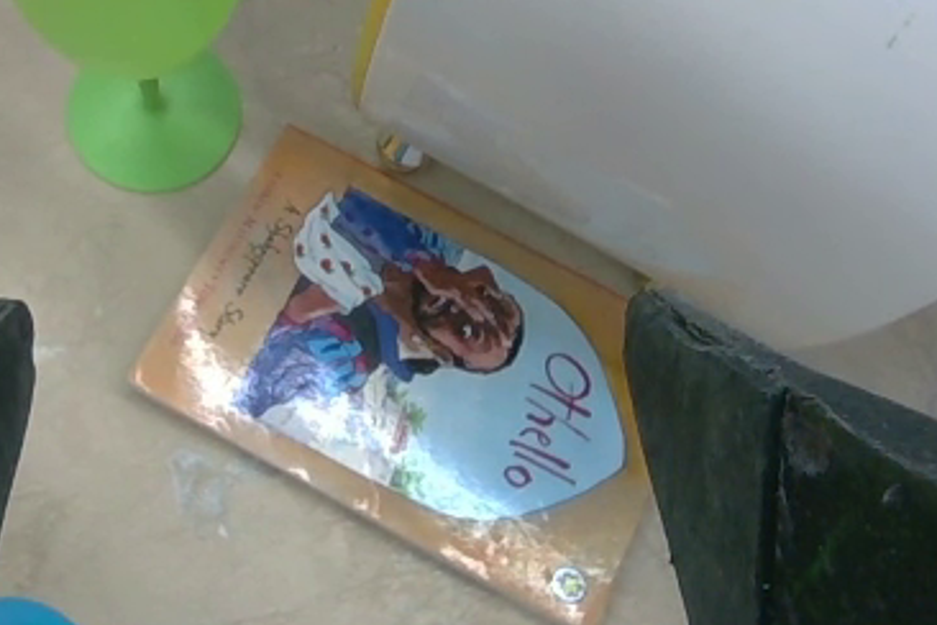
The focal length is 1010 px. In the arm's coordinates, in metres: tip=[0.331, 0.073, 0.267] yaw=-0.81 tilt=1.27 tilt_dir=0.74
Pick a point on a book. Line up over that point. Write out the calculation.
Book: at (416, 365)
Spot straight below the gripper: (272, 488)
Offset right in the image ≈ 0.056 m
Offset up in the image ≈ 0.047 m
Image right, in the arm's axes = (cos(yaw), sin(yaw)) = (cos(-0.81), sin(-0.81)) = (0.689, -0.724)
Image up, in the arm's axes = (-sin(yaw), cos(yaw)) = (0.724, 0.689)
Move = offset right × image right + offset up × image up = 0.056 × (0.689, -0.724) + 0.047 × (0.724, 0.689) = (0.073, -0.008) m
Goal = tip + move = (0.331, 0.073) + (0.073, -0.008) = (0.404, 0.065) m
Length of the move = √(0.073² + (-0.008)²) = 0.073 m
Already lined up (within 0.02 m)? 0.073 ≥ 0.02, so no
